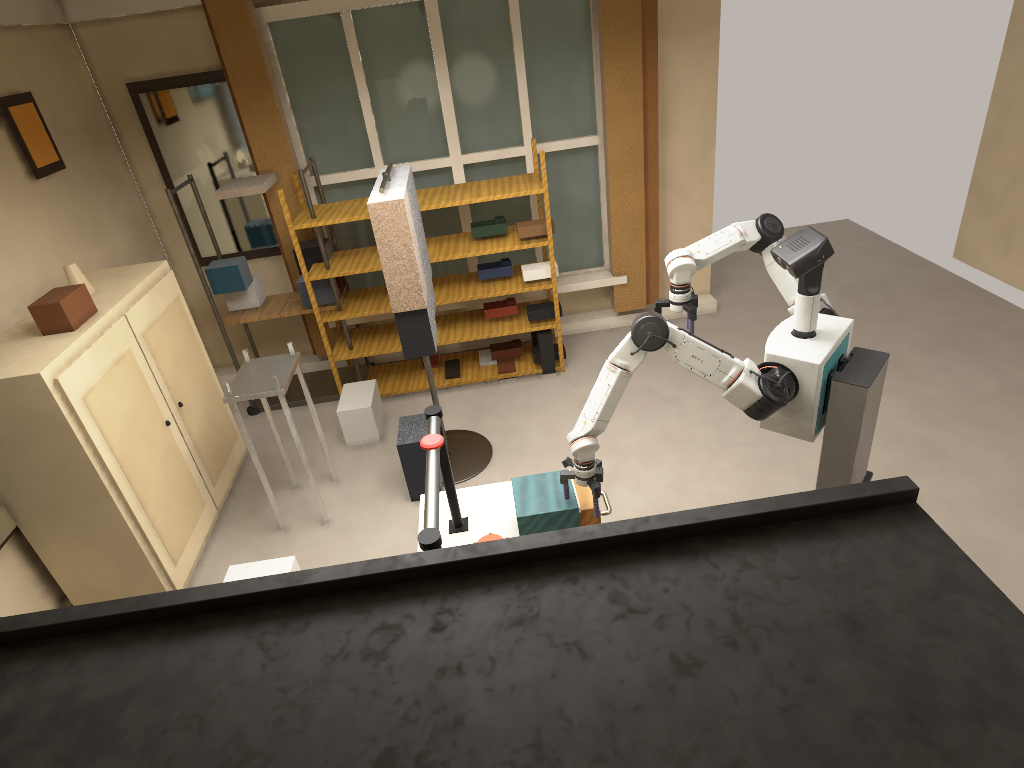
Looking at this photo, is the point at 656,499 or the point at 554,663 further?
the point at 656,499

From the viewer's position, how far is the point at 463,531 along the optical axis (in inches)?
88.20

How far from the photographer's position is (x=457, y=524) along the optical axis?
2244mm

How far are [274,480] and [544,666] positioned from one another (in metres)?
3.552

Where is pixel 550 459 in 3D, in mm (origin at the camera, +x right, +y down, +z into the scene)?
(229, 448, 3795)

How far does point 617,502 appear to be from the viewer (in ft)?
11.182

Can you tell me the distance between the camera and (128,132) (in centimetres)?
427.1

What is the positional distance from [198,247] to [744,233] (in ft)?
13.152

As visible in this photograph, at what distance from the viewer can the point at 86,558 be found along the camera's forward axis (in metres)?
2.934

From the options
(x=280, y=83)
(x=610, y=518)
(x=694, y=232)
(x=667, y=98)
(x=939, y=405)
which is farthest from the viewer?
(x=694, y=232)

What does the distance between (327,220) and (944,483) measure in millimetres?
3731

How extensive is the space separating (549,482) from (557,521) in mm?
151

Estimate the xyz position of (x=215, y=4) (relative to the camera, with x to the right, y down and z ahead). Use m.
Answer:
(-1.735, -2.220, 3.741)

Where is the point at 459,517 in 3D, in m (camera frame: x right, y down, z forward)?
(-0.183, 0.466, 2.234)

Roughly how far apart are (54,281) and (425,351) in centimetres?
209.5

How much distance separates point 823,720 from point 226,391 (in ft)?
9.759

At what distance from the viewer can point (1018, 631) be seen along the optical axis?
28.11 inches

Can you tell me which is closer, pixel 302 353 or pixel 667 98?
pixel 667 98

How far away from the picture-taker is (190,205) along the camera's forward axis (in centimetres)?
450.3

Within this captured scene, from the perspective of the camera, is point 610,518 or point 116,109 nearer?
point 610,518

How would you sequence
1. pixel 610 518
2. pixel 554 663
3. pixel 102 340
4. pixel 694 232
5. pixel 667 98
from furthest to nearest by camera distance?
1. pixel 694 232
2. pixel 667 98
3. pixel 610 518
4. pixel 102 340
5. pixel 554 663

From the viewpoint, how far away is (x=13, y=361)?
258.6cm

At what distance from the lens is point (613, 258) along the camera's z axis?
4752 millimetres
